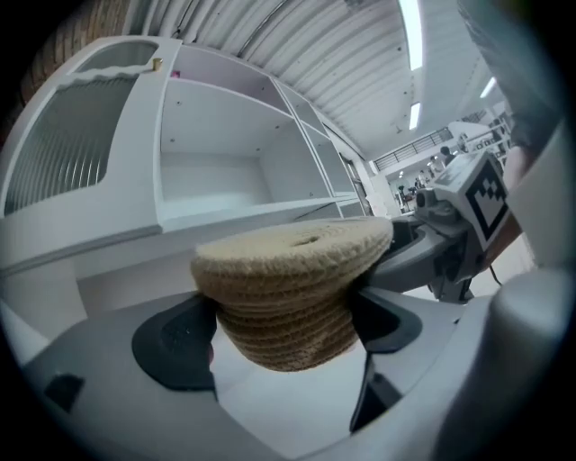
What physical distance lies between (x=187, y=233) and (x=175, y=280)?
0.299 meters

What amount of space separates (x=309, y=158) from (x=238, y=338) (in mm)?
446

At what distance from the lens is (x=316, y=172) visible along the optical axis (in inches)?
15.45

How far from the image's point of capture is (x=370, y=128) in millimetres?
2451

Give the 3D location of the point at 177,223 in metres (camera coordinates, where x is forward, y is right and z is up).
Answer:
(0.124, -0.120, 0.005)

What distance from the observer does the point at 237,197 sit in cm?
44.8

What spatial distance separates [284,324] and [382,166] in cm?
532.1

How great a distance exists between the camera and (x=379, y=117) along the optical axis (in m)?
2.078

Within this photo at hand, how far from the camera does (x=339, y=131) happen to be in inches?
83.32

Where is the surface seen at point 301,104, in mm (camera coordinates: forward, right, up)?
(609, 76, 698)

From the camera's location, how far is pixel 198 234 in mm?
186

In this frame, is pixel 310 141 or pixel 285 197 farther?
pixel 285 197

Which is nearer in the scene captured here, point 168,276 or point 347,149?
point 168,276

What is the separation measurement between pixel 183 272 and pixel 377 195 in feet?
9.267

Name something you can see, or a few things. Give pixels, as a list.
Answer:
- holder (289, 289)

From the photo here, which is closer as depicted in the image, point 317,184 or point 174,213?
point 174,213

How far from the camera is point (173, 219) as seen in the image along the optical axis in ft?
0.400

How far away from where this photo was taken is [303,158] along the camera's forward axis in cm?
40.8
